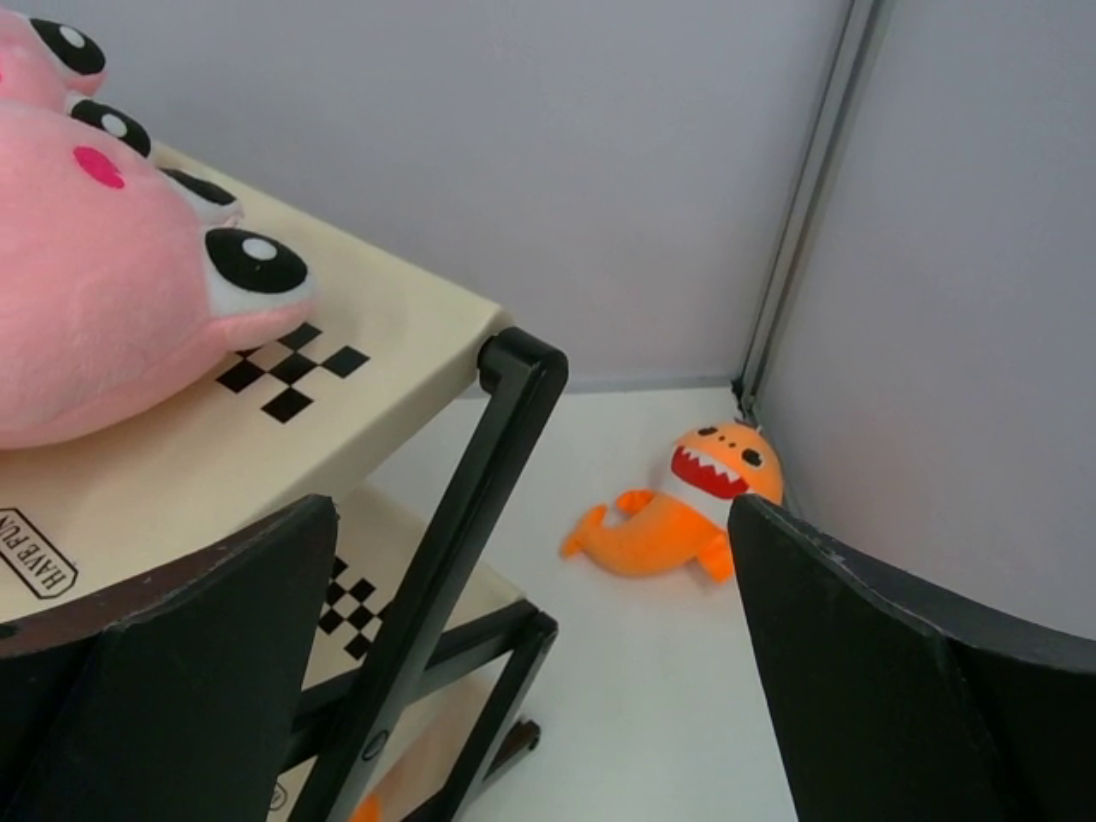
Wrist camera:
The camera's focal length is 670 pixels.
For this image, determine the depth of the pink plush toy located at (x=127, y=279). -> It's about 6.5 in away.
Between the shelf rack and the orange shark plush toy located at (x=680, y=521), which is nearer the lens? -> The nearer one is the shelf rack.
